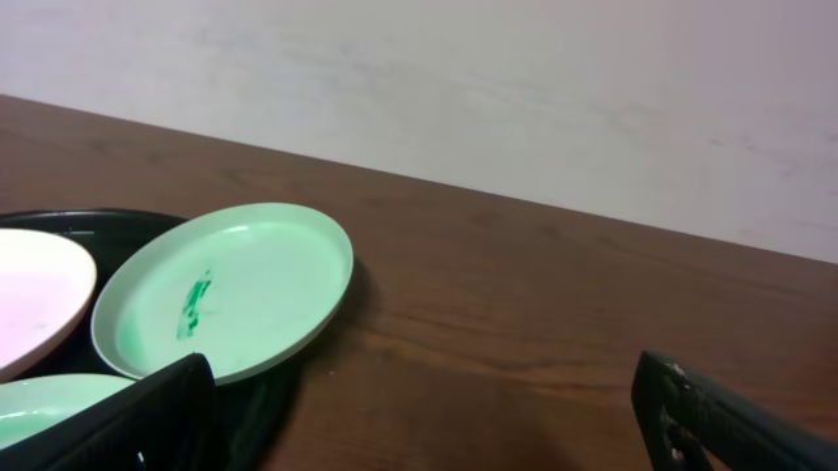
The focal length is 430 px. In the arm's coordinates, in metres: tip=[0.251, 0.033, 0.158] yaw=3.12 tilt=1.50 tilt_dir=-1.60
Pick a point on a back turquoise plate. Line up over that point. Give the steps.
Back turquoise plate: pixel (231, 295)
Where the gripper would land: below the picture
Error right in the picture ≈ -0.128 m
Error up in the picture ≈ 0.194 m
Picture right, in the arm's axes = (cos(yaw), sin(yaw)) = (cos(3.12), sin(3.12)) = (-1.000, 0.022)
Picture up, in the arm's axes = (-sin(yaw), cos(yaw)) = (-0.022, -1.000)
Move = error right × picture right + error up × picture up = -0.128 × (-1.000, 0.022) + 0.194 × (-0.022, -1.000) = (0.124, -0.197) m
Target = tip + move = (0.251, 0.033) + (0.124, -0.197) = (0.375, -0.164) m
Distance to move = √(0.124² + (-0.197)²) = 0.233 m
Lined up before moving (within 0.02 m)? 0.233 ≥ 0.02, so no
